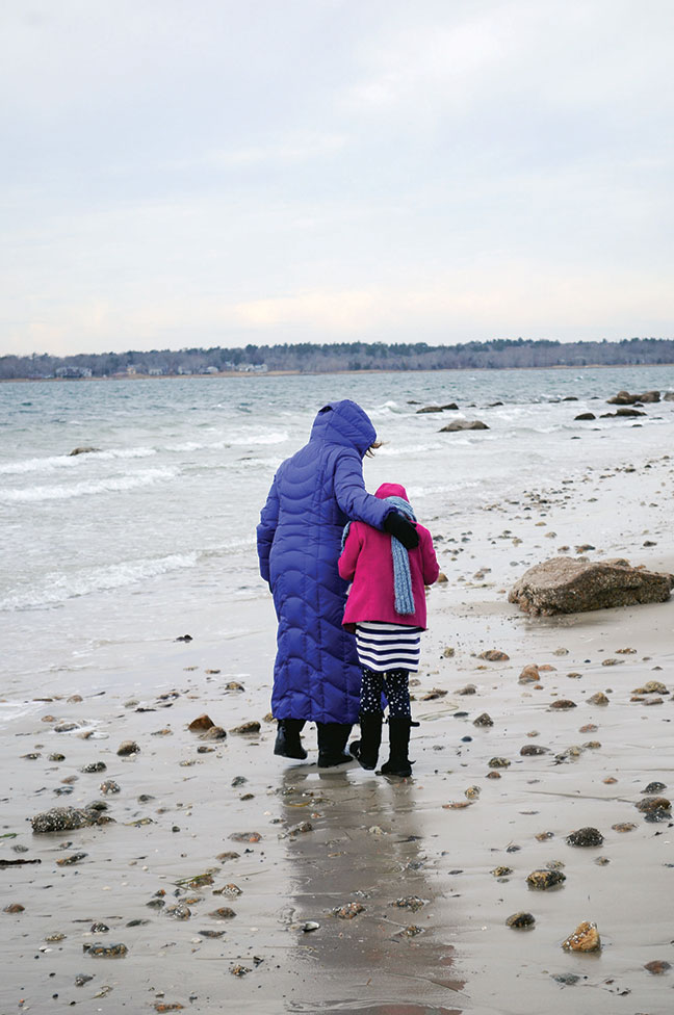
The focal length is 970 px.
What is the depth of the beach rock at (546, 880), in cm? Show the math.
Opposite edges: (526, 879), (565, 879)
Physical span ≈ 13.5 cm
Apparent span = 565 - 526 = 39 px
Distance from the camera = focal length × physical span / apparent span = 970 × 13.5 / 39 = 335.8 cm
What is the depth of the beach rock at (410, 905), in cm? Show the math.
Opposite edges: (392, 904), (424, 904)
Physical span ≈ 11.1 cm
Apparent span = 424 - 392 = 32 px
Distance from the camera = focal length × physical span / apparent span = 970 × 11.1 / 32 = 336.5 cm
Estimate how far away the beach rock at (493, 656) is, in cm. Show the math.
Opposite edges: (477, 656), (508, 656)
Physical span ≈ 22.1 cm
Apparent span = 508 - 477 = 31 px
Distance from the camera = focal length × physical span / apparent span = 970 × 22.1 / 31 = 691.5 cm
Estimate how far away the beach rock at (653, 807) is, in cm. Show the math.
Opposite edges: (635, 806), (671, 806)
Physical span ≈ 14.2 cm
Apparent span = 671 - 635 = 36 px
Distance from the camera = focal length × physical span / apparent span = 970 × 14.2 / 36 = 382.6 cm
